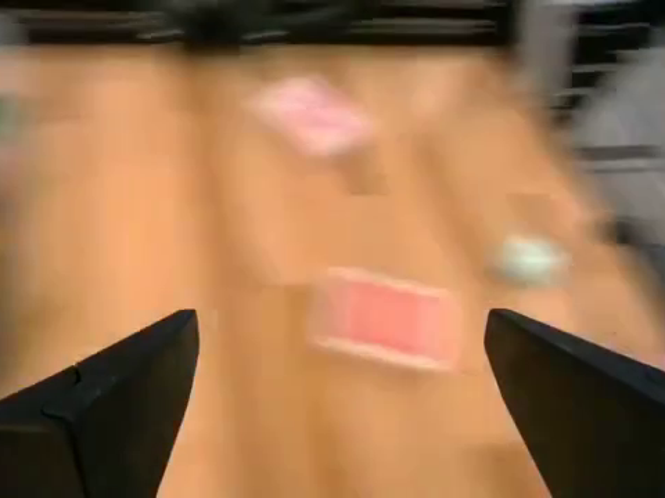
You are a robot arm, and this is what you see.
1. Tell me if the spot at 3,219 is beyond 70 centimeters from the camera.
no
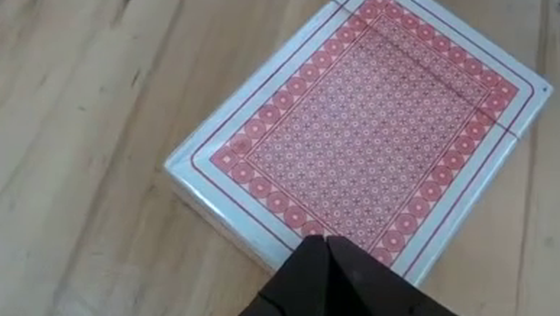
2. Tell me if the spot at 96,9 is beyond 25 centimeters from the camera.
no
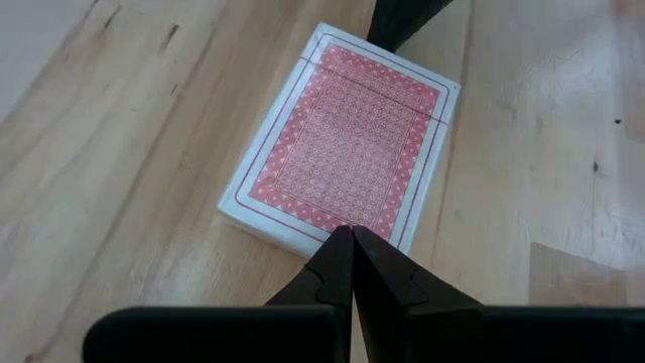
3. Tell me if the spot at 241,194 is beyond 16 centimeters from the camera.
no
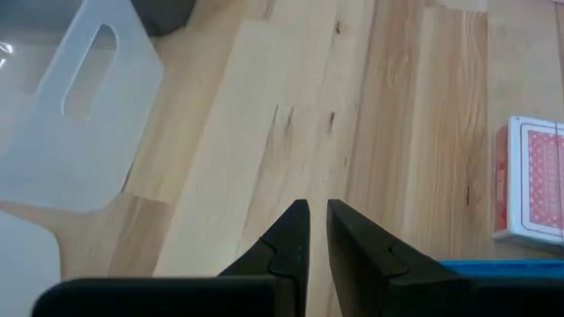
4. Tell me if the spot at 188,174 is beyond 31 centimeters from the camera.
no
